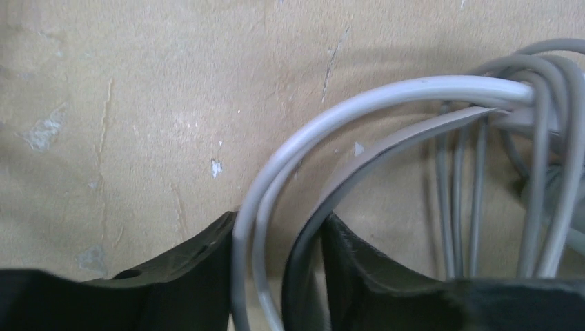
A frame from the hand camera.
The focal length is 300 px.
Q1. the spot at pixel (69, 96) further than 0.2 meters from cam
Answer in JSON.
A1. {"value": false}

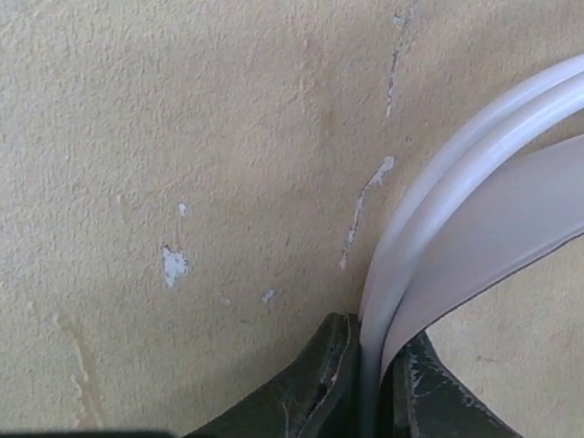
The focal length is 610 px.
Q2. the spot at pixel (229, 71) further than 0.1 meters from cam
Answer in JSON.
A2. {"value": true}

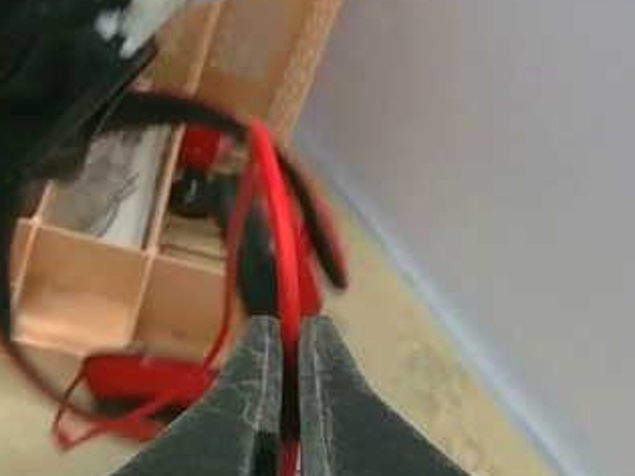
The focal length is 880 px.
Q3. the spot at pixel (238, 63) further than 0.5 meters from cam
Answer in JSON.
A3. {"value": true}

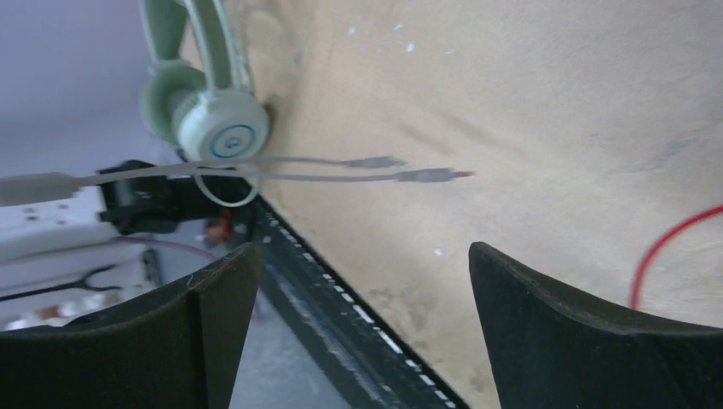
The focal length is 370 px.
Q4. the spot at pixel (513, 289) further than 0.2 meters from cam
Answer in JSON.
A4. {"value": false}

